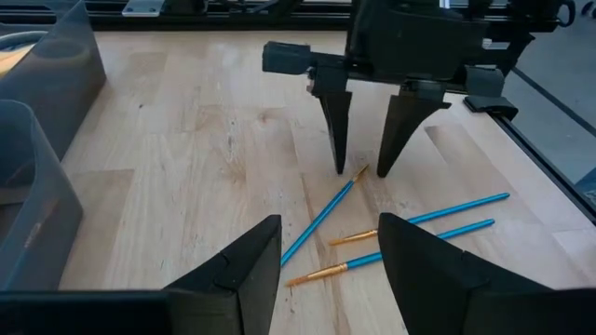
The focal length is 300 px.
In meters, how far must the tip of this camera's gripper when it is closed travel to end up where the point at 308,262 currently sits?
0.11

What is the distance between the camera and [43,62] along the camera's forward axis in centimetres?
22.9

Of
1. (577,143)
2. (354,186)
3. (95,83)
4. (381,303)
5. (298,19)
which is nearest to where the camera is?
(381,303)

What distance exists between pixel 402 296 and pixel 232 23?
1.529 feet

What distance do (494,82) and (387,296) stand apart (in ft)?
0.58

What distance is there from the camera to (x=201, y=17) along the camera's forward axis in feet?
1.44

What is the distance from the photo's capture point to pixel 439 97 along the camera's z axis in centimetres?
22.1

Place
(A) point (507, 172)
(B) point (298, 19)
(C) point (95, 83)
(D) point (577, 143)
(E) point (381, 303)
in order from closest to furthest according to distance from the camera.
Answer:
(E) point (381, 303), (A) point (507, 172), (C) point (95, 83), (B) point (298, 19), (D) point (577, 143)

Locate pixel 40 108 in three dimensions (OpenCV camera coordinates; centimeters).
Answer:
(-19.6, -4.7, 22.5)

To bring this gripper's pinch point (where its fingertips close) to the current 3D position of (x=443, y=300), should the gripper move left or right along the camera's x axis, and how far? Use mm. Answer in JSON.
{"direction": "right", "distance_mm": 21}

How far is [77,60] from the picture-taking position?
0.28 metres

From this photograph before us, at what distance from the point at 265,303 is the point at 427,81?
19.8 cm

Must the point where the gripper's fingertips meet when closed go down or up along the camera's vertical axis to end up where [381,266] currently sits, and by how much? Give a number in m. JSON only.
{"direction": "down", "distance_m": 0.047}

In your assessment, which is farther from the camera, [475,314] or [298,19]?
[298,19]

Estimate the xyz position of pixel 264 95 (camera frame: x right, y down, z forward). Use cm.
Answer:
(-4.1, -8.6, 34.3)

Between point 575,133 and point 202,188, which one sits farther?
point 575,133

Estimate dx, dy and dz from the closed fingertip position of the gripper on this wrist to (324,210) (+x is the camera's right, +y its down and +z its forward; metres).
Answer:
(0.009, 0.012, 0.126)

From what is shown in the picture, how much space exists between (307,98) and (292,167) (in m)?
0.11

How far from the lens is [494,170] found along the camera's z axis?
281 millimetres

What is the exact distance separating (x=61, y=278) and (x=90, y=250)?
0.02 metres

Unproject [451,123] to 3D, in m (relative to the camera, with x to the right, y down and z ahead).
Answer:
(0.165, -0.052, 0.328)

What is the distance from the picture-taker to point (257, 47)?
42.2 centimetres

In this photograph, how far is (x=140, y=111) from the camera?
310 mm

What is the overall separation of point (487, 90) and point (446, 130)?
0.10m

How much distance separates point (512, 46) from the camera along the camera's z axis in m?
0.53

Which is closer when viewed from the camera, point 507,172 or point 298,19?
point 507,172

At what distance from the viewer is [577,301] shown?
1.46 inches
